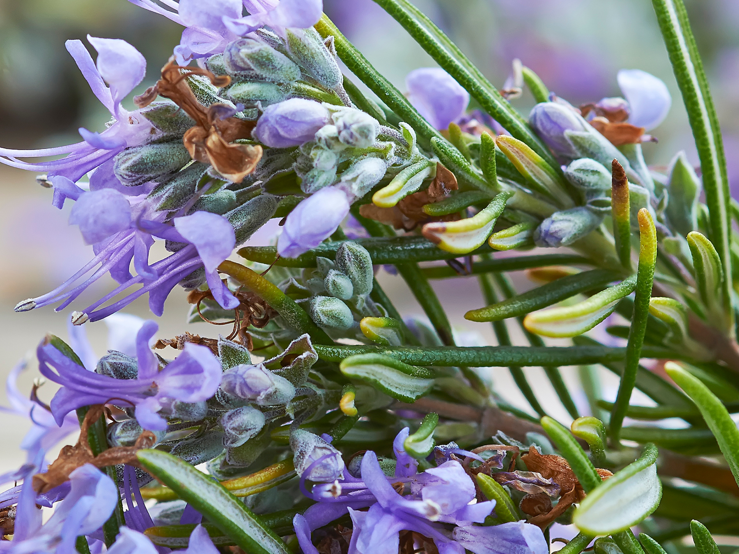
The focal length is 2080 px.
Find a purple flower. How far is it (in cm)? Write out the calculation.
Position in the image: (134, 254)
Endpoints: (16, 304), (236, 233)
Span in pixels = sqrt((236 - 16)^2 + (304 - 233)^2) = 231 px
Real span: about 1.6 cm
Depth = focal length * real span / span in pixels = 2080 * 1.6 / 231 = 14.4 cm
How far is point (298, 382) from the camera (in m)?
0.149
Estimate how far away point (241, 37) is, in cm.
14.4
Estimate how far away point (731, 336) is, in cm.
17.3
